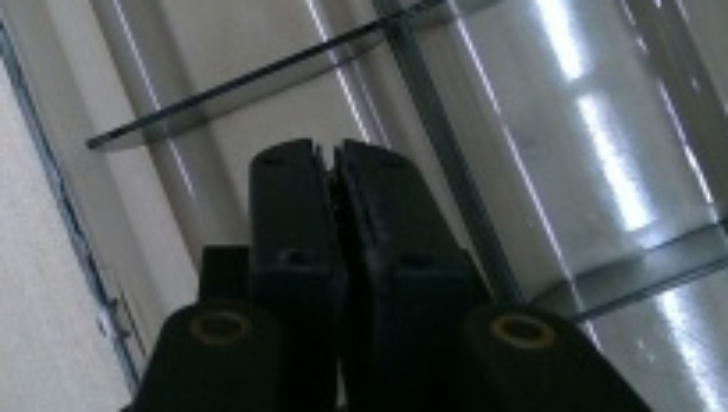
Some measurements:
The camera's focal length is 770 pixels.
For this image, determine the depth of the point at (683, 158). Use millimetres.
163 mm.
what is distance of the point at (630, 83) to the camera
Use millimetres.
161 mm.
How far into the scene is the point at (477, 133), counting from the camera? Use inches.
6 in.
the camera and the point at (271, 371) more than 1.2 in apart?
Yes.
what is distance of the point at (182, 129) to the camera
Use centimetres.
16 cm.
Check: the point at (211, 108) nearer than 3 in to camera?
No.
